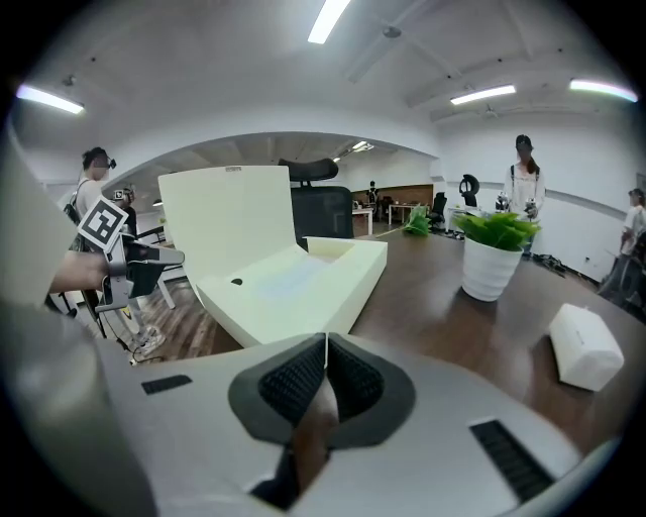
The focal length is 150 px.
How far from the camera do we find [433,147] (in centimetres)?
287.0

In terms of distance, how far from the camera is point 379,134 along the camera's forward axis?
242.1cm

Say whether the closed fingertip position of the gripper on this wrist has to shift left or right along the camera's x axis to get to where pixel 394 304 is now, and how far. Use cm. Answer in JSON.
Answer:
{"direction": "right", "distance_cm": 11.4}

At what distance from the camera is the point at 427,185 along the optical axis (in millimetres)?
3699

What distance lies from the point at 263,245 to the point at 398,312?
0.326 metres

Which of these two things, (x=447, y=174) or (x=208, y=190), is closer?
(x=208, y=190)

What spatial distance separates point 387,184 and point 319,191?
5.143m

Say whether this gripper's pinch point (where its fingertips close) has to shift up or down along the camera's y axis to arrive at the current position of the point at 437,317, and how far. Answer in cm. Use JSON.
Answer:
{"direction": "down", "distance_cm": 3.3}

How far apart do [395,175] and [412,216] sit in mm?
5026

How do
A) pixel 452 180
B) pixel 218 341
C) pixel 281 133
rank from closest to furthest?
pixel 218 341 → pixel 281 133 → pixel 452 180

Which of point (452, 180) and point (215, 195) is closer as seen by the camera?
point (215, 195)

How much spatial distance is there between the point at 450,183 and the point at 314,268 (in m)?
4.664

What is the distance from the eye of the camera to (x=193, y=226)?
0.239 meters

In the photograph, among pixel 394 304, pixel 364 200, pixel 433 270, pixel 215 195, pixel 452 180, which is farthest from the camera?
pixel 364 200

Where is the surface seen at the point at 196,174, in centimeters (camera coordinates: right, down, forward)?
(-24.2, -15.6, 20.8)

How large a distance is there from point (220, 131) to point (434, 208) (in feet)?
16.245

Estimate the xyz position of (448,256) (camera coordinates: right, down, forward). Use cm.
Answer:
(35.1, -0.4, 37.3)

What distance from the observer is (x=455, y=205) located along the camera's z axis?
3.130 meters

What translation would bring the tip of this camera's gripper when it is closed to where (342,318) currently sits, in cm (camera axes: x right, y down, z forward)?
(2.3, 1.0, 4.7)

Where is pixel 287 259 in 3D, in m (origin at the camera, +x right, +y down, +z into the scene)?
(-0.104, 0.001, 0.386)

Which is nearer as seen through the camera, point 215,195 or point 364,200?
point 215,195

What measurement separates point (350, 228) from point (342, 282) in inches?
29.95

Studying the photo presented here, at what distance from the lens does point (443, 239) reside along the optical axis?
53.2 centimetres

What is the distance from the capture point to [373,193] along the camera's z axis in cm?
478.2

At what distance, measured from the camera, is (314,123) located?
2035mm

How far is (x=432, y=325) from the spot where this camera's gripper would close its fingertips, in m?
0.171

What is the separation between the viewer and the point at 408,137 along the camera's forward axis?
2610 mm
